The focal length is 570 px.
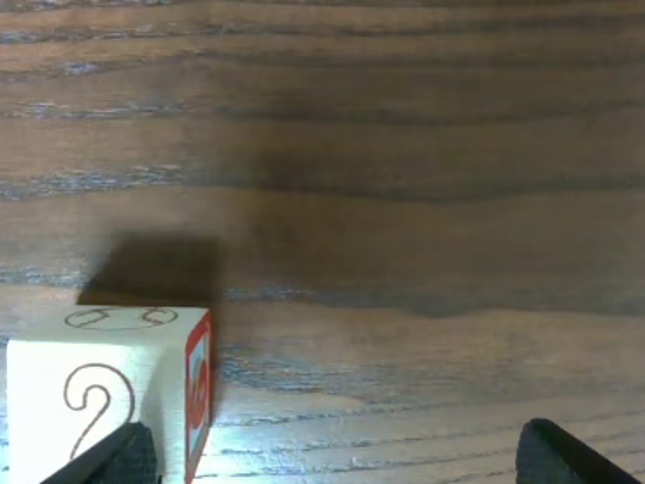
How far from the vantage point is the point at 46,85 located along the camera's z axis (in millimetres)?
121

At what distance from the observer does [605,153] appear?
127mm

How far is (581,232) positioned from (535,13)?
0.162 ft

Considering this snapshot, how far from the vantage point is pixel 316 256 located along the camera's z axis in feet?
0.41

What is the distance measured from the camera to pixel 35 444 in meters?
0.10

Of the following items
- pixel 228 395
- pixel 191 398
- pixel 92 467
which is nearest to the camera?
pixel 92 467

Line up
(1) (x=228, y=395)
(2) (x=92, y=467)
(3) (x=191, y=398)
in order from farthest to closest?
(1) (x=228, y=395)
(3) (x=191, y=398)
(2) (x=92, y=467)

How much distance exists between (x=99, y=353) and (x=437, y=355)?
7.2cm

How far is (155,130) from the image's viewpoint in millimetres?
123

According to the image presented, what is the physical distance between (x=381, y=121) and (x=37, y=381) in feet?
0.28

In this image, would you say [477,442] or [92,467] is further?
[477,442]

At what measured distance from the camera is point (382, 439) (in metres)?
0.13

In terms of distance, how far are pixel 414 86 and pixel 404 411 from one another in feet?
0.24

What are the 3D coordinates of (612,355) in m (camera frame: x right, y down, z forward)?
(0.068, 0.027, 0.131)

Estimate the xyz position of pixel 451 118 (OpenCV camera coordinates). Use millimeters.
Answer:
(28, -27, 125)

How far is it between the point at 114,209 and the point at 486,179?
8.2 cm

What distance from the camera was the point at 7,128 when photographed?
0.397ft

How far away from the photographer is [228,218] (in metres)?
0.12

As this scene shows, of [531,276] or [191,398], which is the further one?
[531,276]

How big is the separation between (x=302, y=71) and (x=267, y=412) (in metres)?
0.08

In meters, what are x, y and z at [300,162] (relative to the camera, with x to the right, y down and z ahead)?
(-0.005, -0.017, 0.125)

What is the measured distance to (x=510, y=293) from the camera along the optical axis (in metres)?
0.13

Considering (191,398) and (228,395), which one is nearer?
(191,398)
